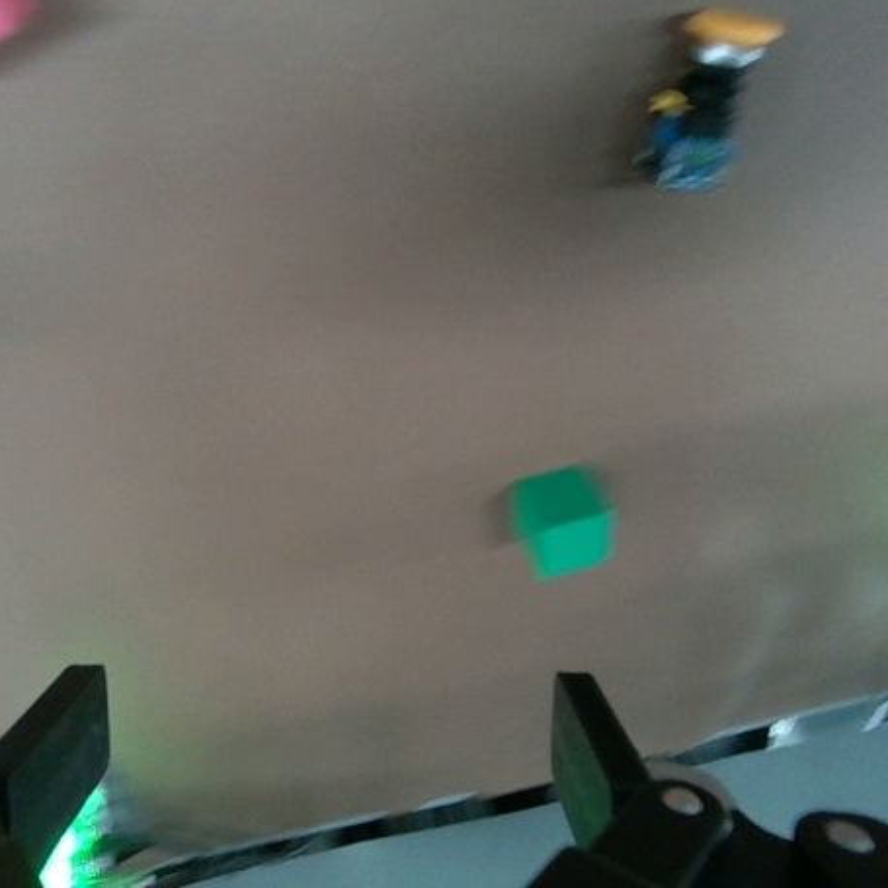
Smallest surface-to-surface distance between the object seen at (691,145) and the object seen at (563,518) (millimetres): 206
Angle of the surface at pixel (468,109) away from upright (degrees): 90
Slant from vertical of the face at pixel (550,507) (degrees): 1
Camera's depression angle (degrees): 48
